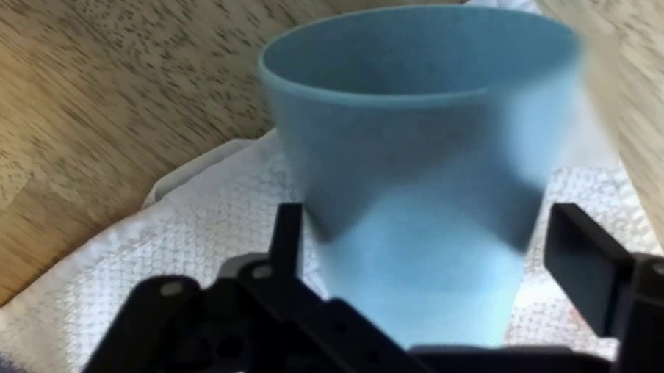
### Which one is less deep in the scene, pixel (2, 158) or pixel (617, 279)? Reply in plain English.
From the camera's viewpoint, the closer of pixel (2, 158) and pixel (617, 279) is pixel (617, 279).

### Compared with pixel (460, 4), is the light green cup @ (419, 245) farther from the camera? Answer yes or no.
No.

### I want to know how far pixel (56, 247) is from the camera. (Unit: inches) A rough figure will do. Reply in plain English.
The camera is separated from pixel (56, 247) by 9 in.

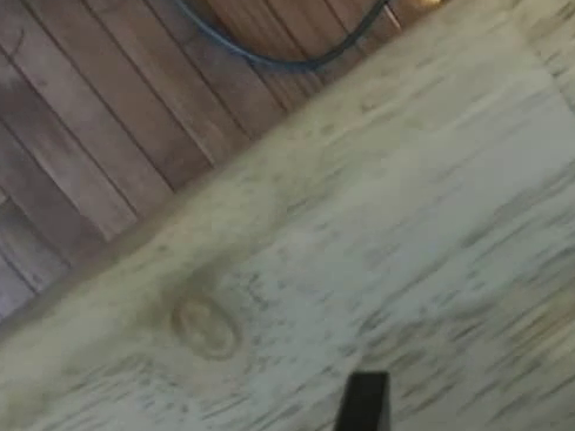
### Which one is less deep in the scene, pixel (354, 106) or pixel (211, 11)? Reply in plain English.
From the camera's viewpoint, the closer of pixel (354, 106) and pixel (211, 11) is pixel (354, 106).

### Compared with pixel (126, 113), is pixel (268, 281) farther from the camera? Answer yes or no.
No.

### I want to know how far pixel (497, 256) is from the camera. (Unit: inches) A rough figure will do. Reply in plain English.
The camera is separated from pixel (497, 256) by 7 in.

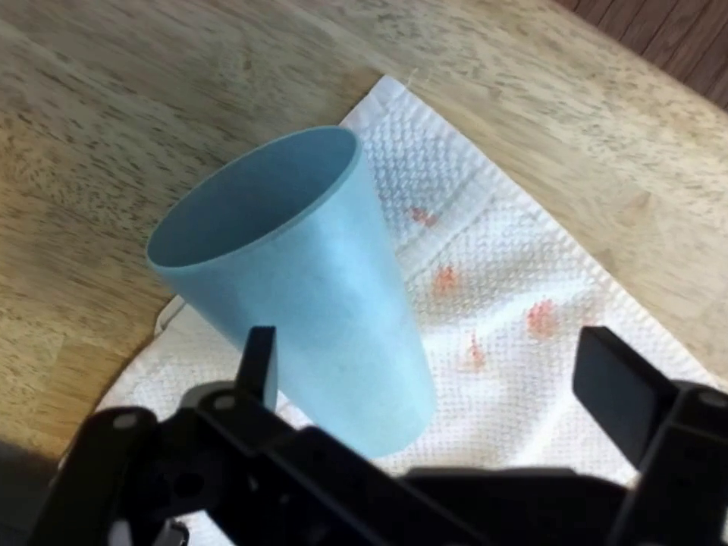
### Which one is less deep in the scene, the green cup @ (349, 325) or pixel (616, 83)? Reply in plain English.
From the camera's viewpoint, the closer of the green cup @ (349, 325) and pixel (616, 83) is the green cup @ (349, 325).

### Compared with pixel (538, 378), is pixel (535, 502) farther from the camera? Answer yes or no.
No.

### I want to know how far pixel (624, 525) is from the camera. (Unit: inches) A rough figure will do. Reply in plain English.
The camera is separated from pixel (624, 525) by 3 in.

